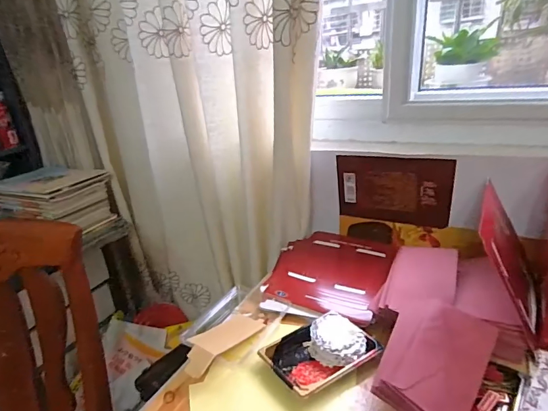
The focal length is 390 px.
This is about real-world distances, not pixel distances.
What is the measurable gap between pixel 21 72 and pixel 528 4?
1.38 m

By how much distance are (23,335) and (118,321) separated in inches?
21.09

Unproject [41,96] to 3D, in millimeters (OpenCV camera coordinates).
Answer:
(-700, -327, 1115)

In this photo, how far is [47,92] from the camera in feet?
3.65

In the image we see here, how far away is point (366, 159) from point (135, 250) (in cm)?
82.5

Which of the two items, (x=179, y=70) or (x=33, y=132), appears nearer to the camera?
(x=179, y=70)

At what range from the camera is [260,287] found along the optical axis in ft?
2.51

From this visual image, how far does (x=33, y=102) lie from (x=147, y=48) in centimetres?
44.4

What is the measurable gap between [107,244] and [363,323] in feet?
2.87

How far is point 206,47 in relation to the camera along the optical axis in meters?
0.86

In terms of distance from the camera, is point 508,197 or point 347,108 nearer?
point 508,197

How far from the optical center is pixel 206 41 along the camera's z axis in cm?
85.8

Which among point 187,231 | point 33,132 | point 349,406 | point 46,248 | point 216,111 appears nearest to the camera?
point 349,406

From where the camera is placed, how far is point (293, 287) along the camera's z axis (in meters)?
0.77

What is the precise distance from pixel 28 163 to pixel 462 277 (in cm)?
128.7

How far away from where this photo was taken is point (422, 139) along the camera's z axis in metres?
0.85

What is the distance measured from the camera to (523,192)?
75.8cm

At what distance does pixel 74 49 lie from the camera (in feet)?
3.34

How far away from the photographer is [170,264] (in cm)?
127.4

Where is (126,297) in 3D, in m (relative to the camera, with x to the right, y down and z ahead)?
(-0.512, 0.319, 1.291)

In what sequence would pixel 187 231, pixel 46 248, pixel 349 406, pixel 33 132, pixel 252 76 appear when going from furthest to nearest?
pixel 33 132 → pixel 187 231 → pixel 252 76 → pixel 46 248 → pixel 349 406

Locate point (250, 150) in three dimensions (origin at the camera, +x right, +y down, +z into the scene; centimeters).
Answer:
(-5.6, -12.2, 86.9)

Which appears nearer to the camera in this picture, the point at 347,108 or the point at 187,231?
the point at 347,108
